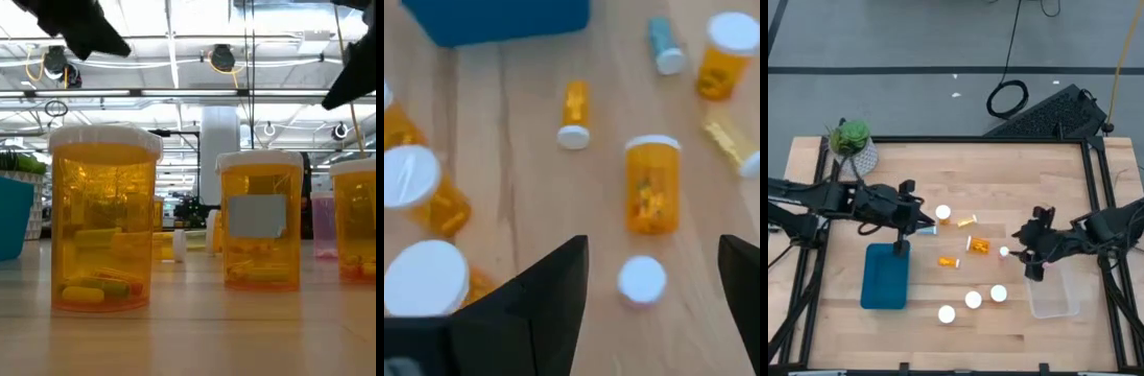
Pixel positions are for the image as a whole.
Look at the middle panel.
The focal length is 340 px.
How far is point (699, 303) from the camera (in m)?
0.244
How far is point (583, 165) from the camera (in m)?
0.292
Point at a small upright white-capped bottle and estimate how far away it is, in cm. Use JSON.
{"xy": [642, 281], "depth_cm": 19.0}
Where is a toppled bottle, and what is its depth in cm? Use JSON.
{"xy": [650, 183], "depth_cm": 25.4}
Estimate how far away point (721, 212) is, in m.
0.275
